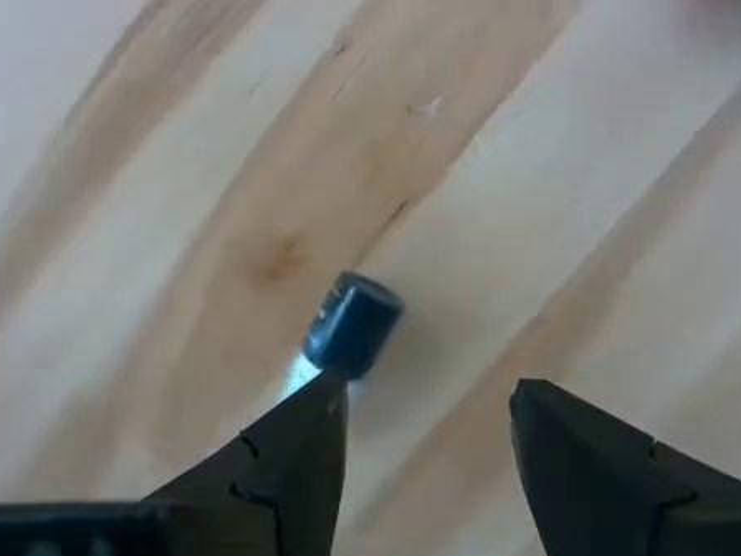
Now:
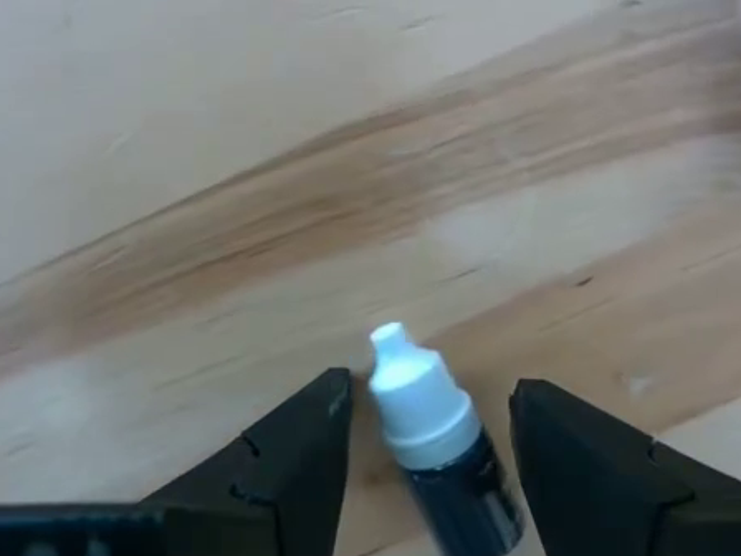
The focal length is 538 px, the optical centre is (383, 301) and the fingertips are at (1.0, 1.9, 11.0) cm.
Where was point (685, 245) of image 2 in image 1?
out of view
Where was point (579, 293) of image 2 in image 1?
[344, 59]
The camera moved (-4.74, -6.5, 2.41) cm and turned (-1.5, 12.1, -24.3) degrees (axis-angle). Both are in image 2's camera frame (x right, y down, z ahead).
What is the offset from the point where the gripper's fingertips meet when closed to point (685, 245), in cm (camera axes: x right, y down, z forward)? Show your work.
Match in image 1: out of view, so can't triangulate
Depth by eye ≈ 10.2 cm
Right of the camera = (x − centre x) × depth / focal length = (685 − 383) × 10.2 / 538 = 5.7 cm
Down from the camera = (y − centre y) × depth / focal length = (245 − 301) × 10.2 / 538 = -1.1 cm
From the fingertips = (right, down, depth) − fingertips = (5.7, -1.1, 10.2) − (1.0, 1.9, 11.0) = (4.7, -3.0, -0.8) cm
Between the fingers? no
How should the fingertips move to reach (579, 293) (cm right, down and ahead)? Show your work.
Match in image 1: (344, 59)
Lens distortion: small
Without the rotation = (344, 59) rotated by (1.5, -12.1, 24.3) degrees = (340, 19)
Disparity in y = 19 − 293 = -274 px
Pixels from centre = 19 − 301 = -282 px
Depth = (focal length × move down − pixels from centre × move ahead) / disparity = (538 × (-6.5) − (-282) × 2.41) / (-274) = (-3497 − (-679.62)) / (-274) = -2817.38 / (-274) = 10.3 cm
Right of the camera = (x − centre x) × depth / focal length = (579 − 383) × 10.3 / 538 = 3.8 cm
Down from the camera = (y − centre y) × depth / focal length = (293 − 301) × 10.3 / 538 = -0.2 cm
From the fingertips = (right, down, depth) − fingertips = (3.8, -0.2, 10.3) − (1.0, 1.9, 11.0) = (2.8, -2.1, -0.7) cm
Between the fingers? no
